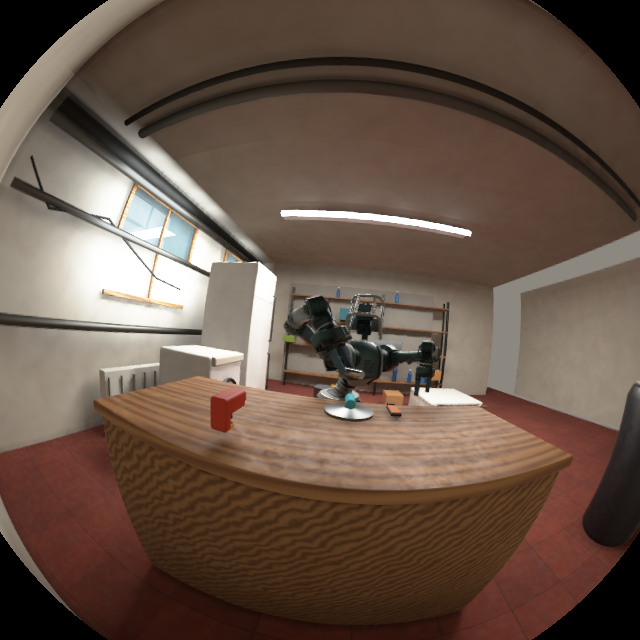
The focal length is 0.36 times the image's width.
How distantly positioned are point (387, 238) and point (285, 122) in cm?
230.9

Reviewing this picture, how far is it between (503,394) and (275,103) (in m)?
6.671

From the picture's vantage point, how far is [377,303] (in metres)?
4.469

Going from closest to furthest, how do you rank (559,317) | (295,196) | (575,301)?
(295,196), (575,301), (559,317)

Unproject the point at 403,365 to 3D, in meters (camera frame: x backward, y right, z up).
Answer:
(-4.371, 1.673, -0.912)

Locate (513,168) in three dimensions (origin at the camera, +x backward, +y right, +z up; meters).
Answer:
(-1.140, 1.610, 1.260)

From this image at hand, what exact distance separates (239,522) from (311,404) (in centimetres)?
53.0

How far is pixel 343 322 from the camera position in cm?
437.4

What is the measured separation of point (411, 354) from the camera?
129.8 centimetres

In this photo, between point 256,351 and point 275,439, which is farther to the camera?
point 256,351

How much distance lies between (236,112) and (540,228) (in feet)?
11.043

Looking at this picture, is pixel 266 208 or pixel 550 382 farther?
pixel 550 382

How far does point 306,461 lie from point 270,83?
1850 millimetres

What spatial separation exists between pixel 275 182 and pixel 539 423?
192.76 inches

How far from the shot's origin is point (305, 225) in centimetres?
307.2

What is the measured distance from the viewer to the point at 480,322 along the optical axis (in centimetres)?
450.0

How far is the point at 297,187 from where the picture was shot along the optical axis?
214.7 centimetres

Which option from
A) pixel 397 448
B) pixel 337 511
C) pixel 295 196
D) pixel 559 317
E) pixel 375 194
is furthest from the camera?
pixel 559 317

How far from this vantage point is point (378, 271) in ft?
15.896

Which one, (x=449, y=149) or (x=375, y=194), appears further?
(x=375, y=194)

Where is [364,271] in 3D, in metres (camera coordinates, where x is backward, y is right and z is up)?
(-4.878, 0.964, 1.051)

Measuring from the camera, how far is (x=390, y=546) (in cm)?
32.8

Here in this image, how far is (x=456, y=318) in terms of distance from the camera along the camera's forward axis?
4.579m
